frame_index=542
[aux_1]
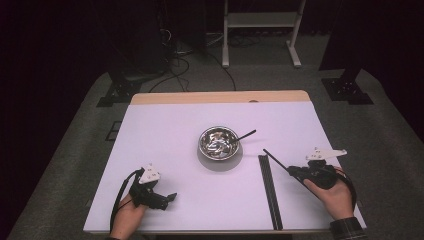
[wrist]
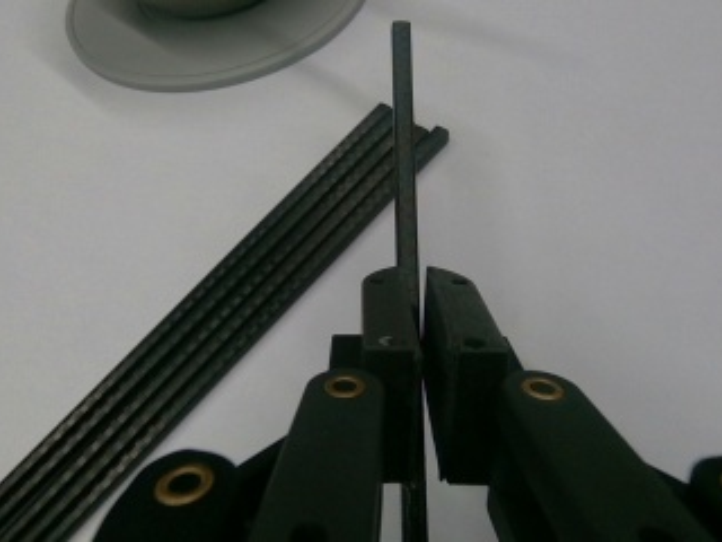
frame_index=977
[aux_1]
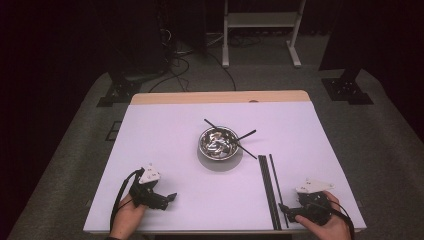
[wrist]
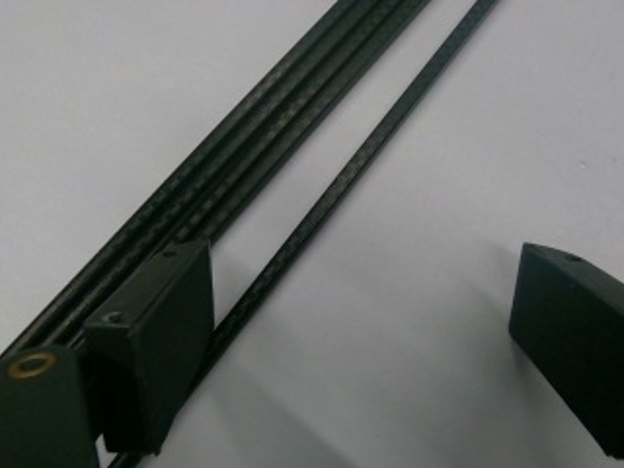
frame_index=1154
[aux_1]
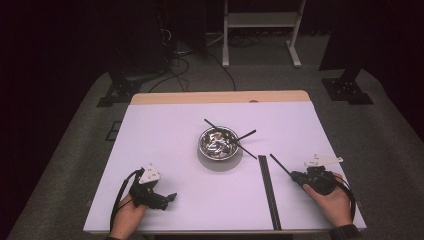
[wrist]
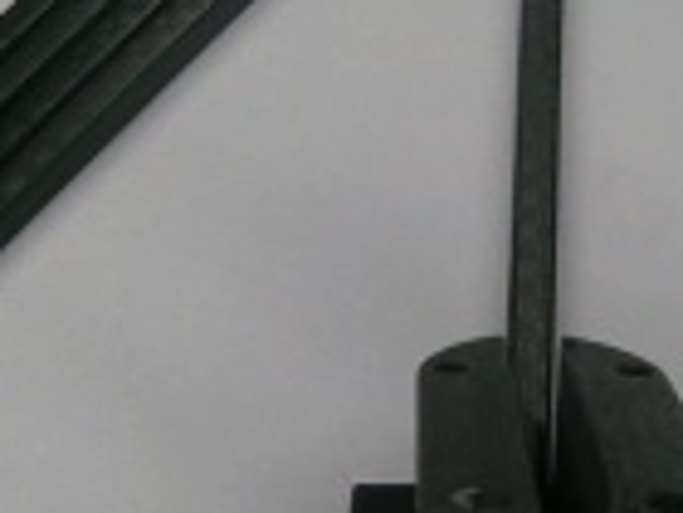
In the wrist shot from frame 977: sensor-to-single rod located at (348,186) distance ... 12.1 cm
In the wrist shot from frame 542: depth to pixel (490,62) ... 21.1 cm
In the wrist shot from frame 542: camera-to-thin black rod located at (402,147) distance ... 12.9 cm
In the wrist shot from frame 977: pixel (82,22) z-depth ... 14.7 cm
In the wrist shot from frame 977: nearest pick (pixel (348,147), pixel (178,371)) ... pixel (178,371)
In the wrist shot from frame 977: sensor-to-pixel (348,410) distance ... 9.9 cm
